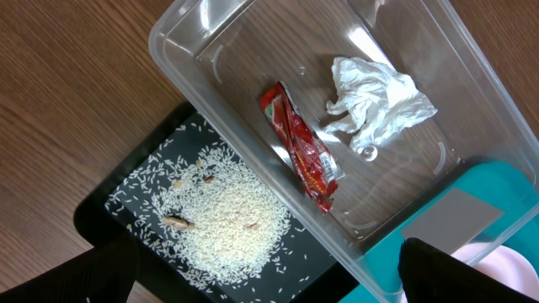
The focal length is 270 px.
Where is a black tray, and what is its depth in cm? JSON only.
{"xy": [332, 283], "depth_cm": 33.1}
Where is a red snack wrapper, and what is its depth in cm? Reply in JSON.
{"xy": [317, 169], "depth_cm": 28.4}
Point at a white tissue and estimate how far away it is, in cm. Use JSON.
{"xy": [382, 100], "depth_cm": 24.5}
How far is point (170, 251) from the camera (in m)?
0.320
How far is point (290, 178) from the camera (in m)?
0.286
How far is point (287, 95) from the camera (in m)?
0.267
